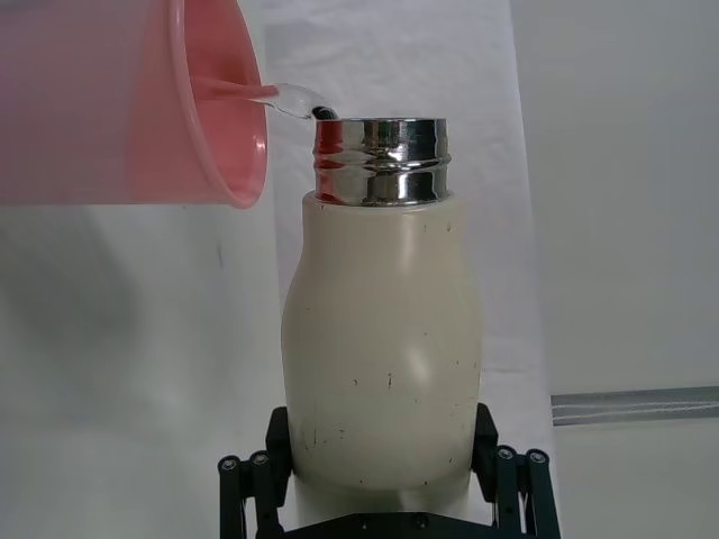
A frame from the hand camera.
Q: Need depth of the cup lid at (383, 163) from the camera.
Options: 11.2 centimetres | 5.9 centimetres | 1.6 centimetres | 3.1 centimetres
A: 11.2 centimetres
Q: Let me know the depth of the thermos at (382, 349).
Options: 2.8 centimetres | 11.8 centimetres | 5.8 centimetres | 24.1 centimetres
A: 11.8 centimetres
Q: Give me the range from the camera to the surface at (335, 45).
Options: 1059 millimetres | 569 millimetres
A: 569 millimetres
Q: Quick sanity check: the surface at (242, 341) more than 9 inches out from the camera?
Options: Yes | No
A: Yes
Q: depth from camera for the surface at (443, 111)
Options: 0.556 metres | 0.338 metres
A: 0.556 metres
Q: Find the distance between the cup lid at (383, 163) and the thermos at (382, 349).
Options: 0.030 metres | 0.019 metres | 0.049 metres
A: 0.049 metres
